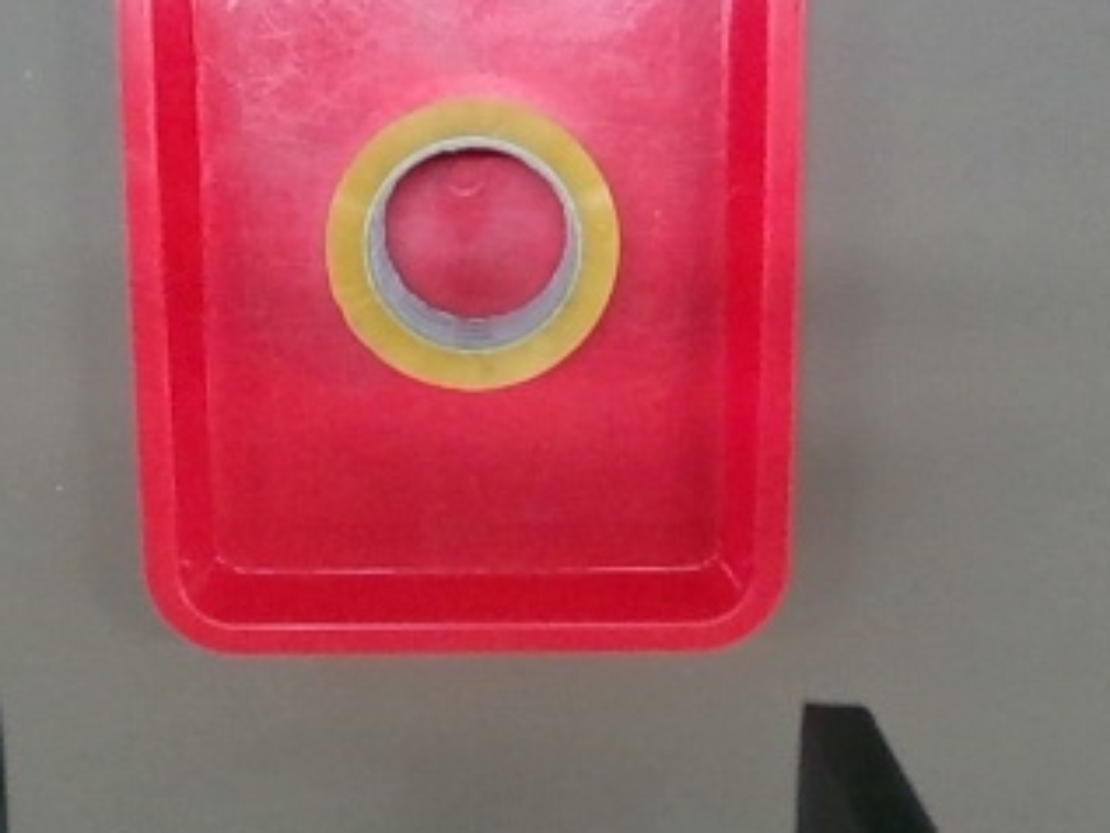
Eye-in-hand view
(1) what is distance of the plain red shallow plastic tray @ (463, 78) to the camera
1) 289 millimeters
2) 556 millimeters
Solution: 2
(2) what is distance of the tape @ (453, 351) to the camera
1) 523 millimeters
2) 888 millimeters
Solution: 1
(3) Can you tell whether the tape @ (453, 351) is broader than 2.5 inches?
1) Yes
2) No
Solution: 1
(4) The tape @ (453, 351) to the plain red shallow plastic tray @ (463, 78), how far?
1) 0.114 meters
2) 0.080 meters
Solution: 1
